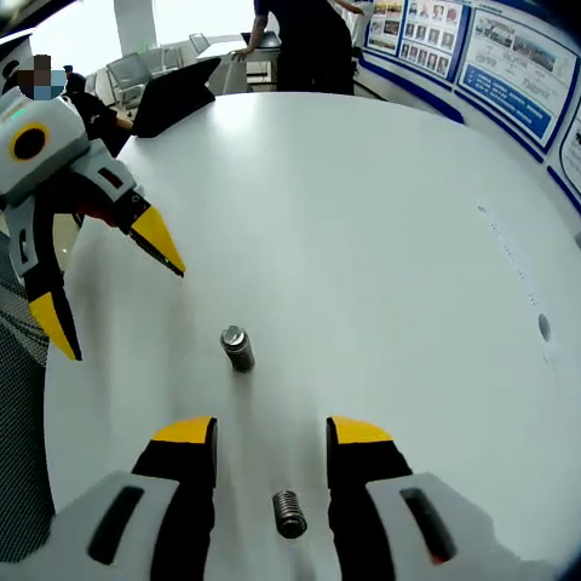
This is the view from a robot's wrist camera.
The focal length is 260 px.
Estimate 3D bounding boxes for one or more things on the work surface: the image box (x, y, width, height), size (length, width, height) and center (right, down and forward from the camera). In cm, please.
1. metal screw: [220, 326, 34, 47], [1.6, 1.3, 5.7], [-3.2, 4.1, 15.7] cm

